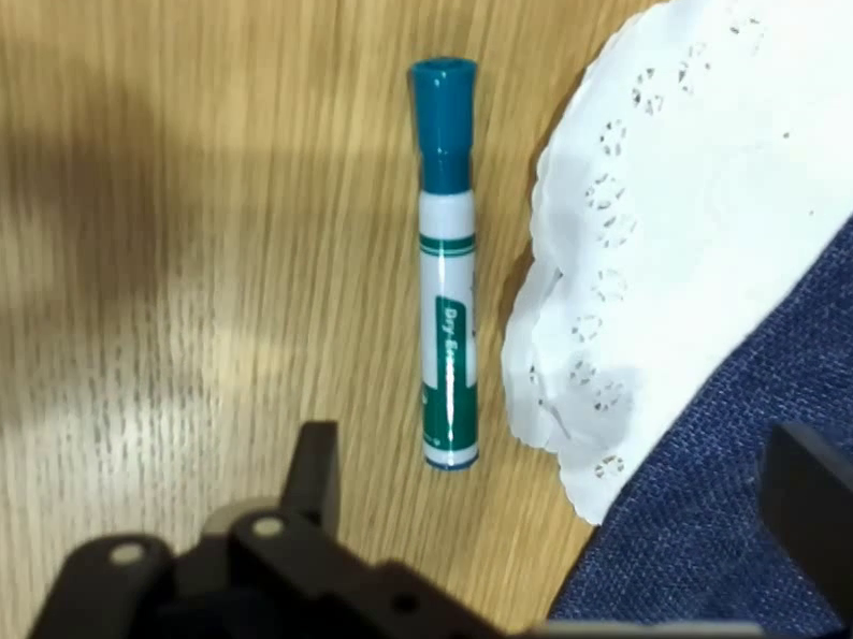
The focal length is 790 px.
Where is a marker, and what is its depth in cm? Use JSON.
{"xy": [447, 294], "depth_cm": 23.1}
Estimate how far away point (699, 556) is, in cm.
33.0
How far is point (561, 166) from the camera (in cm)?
23.5
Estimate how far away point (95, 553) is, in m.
0.106
